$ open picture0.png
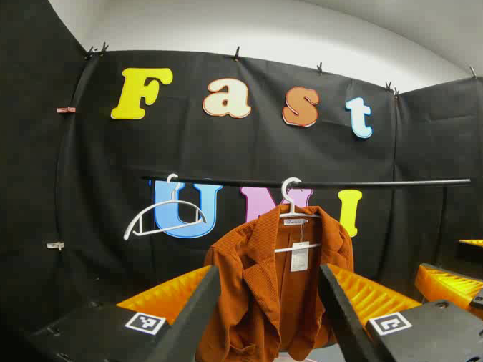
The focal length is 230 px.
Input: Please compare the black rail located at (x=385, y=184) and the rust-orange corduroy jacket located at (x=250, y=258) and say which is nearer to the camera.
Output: The black rail
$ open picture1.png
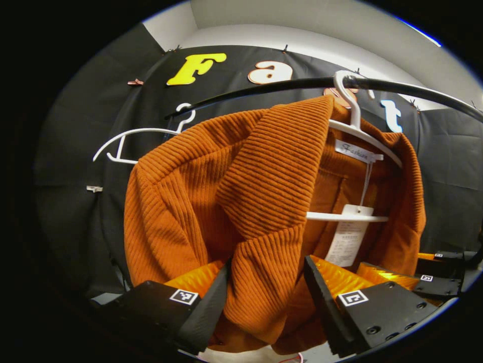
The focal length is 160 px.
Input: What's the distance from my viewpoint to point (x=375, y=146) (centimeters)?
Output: 12.1 cm
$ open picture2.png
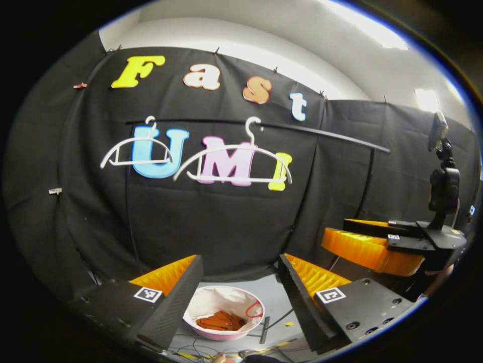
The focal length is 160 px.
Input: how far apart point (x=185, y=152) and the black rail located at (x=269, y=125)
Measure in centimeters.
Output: 60.9 cm
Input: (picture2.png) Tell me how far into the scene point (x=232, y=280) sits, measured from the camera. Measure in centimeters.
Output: 117.0 cm
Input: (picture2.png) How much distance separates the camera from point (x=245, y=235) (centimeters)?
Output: 117.6 cm
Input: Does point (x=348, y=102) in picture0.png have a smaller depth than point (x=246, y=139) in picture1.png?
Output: No
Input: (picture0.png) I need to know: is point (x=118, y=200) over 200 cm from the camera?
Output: No
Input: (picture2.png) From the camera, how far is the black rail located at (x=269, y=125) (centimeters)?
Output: 40.7 cm
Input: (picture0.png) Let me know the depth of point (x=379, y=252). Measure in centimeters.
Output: 117.2 cm
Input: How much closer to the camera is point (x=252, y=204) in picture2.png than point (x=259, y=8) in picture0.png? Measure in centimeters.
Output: 36.4 cm
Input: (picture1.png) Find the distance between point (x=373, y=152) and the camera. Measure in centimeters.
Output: 12.6 cm
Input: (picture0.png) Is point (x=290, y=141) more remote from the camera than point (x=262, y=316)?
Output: Yes
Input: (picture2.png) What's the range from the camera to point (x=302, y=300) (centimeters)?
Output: 7.0 cm
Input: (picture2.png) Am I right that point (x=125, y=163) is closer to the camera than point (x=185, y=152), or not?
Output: Yes
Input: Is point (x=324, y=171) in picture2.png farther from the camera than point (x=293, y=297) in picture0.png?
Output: Yes
